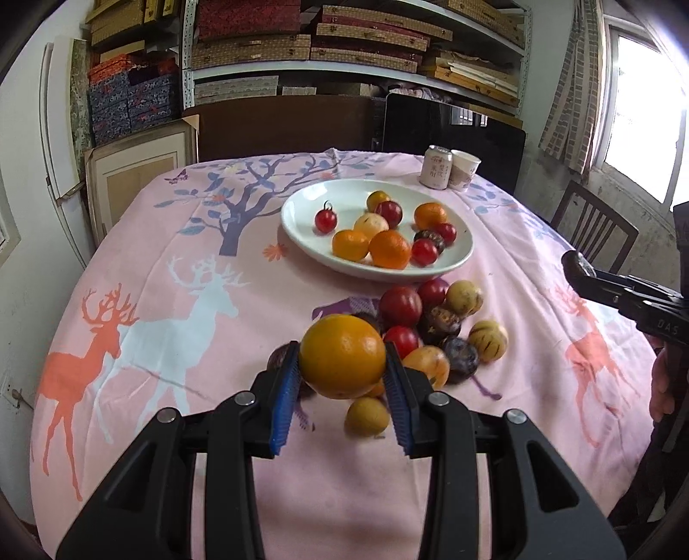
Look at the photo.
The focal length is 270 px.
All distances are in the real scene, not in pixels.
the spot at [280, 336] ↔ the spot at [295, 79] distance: 130.4 cm.
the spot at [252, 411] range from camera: 7.0 cm.
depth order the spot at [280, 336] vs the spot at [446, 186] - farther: The spot at [446, 186].
